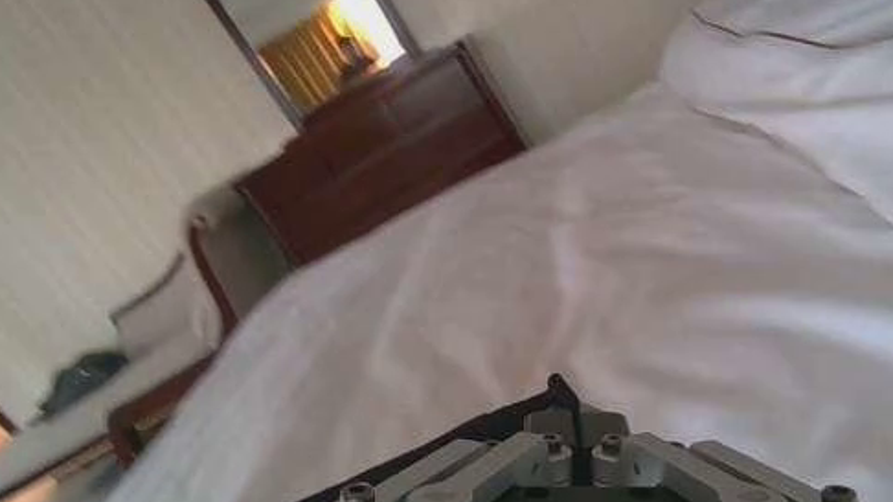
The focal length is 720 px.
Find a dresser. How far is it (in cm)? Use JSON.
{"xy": [408, 133], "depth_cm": 305.2}
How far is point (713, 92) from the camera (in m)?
1.057
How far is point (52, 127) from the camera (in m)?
3.458
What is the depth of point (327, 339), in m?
1.035
